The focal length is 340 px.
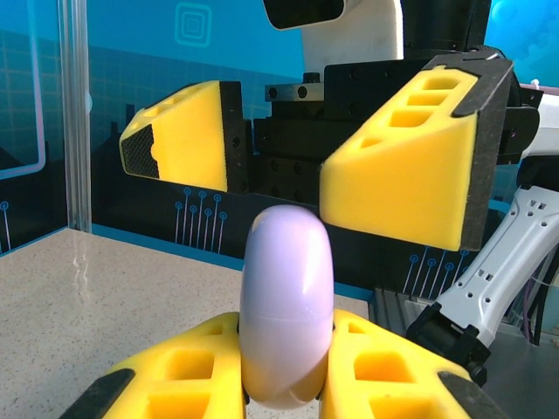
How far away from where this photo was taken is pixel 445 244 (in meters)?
0.09

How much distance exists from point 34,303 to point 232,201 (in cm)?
40.3

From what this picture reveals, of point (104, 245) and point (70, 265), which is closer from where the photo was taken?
point (70, 265)

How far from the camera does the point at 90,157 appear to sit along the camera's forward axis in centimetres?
80.2

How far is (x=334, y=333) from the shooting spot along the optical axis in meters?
0.07

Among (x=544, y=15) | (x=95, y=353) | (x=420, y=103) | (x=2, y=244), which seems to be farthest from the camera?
(x=2, y=244)

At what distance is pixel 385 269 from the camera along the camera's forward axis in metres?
0.74

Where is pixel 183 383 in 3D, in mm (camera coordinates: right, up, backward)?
(-16, -30, -58)

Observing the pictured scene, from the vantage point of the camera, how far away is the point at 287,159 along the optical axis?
0.18 meters

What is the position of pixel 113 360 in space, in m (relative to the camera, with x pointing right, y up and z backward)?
(-0.224, -0.206, -0.456)

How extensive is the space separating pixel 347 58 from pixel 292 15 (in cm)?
3.4

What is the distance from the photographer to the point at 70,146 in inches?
30.27

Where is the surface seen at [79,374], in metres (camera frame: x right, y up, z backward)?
(-0.253, -0.211, -0.427)

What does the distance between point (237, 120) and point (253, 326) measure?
13.6 centimetres

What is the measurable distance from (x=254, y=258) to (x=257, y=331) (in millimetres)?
14

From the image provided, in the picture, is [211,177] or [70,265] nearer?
[211,177]

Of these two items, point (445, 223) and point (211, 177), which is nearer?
point (445, 223)

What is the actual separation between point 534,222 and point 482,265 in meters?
0.08

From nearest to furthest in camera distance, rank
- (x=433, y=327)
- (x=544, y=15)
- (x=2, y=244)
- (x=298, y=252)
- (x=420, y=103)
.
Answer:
(x=298, y=252), (x=420, y=103), (x=433, y=327), (x=544, y=15), (x=2, y=244)

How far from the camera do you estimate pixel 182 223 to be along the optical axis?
80.8 cm

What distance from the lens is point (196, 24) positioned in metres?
0.67

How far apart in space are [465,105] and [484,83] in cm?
1.5

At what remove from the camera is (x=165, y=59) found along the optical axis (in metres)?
0.70
